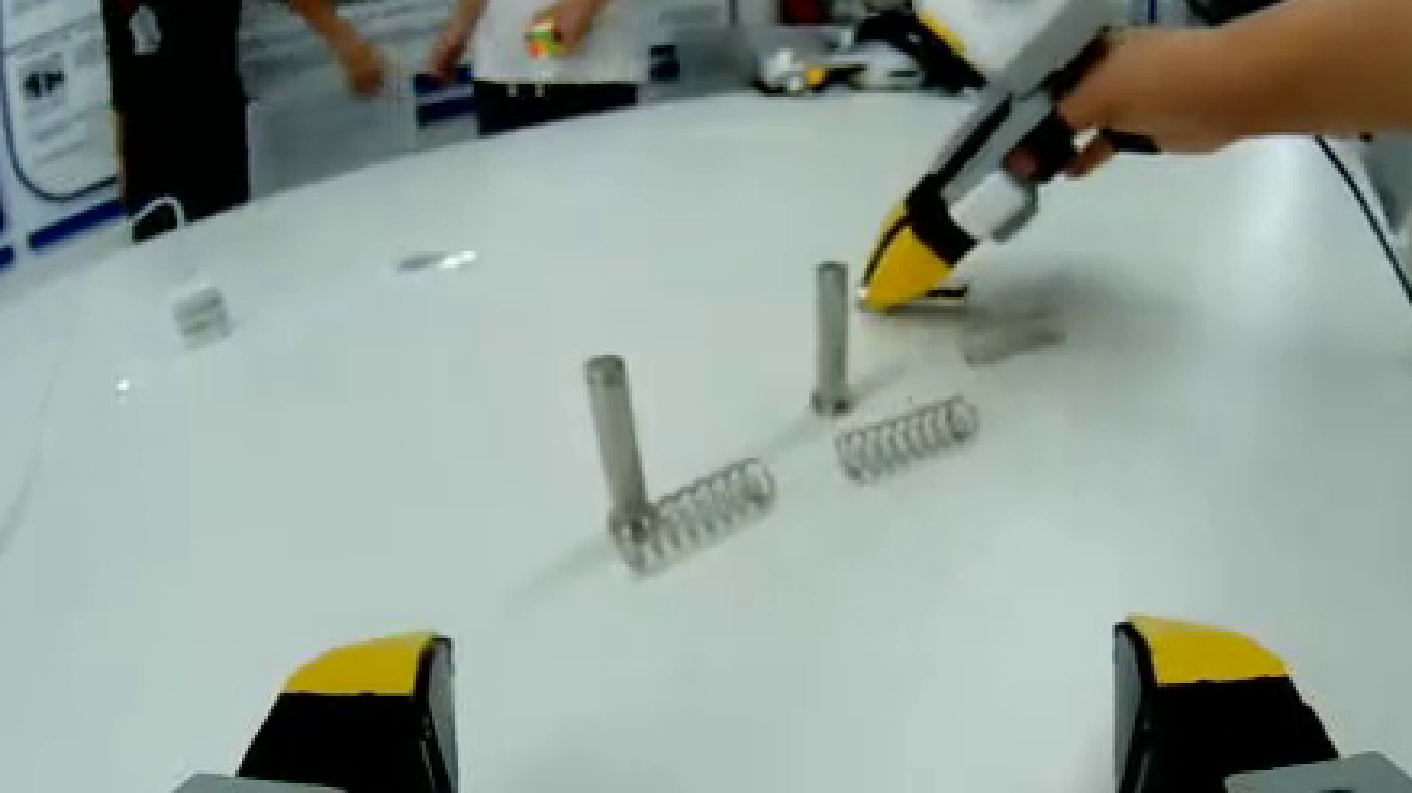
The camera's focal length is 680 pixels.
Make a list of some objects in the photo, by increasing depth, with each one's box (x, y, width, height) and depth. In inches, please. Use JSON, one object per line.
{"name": "metal cylindrical rod", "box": [587, 355, 64, 177], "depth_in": 7.1}
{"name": "metal spring", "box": [609, 461, 168, 110], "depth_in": 8.4}
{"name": "metal spring", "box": [835, 396, 145, 88], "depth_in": 9.5}
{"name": "metal cylindrical rod", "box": [812, 261, 39, 155], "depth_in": 10.2}

